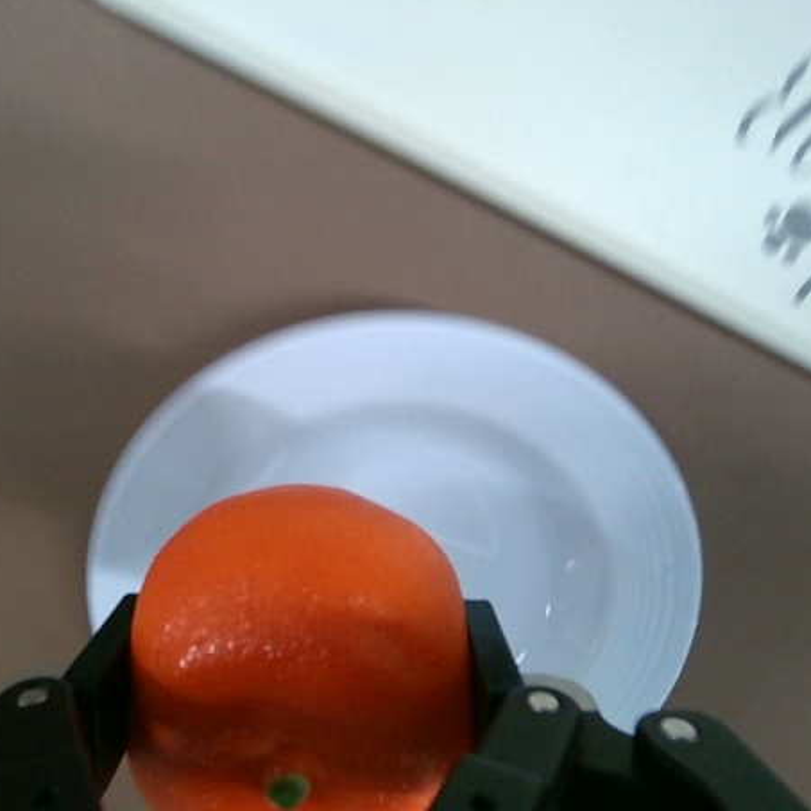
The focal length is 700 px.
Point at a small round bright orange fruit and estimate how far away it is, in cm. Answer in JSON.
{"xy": [298, 643], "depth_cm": 12.1}
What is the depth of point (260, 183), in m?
0.23
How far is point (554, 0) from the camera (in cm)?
21.3
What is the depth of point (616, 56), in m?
0.22
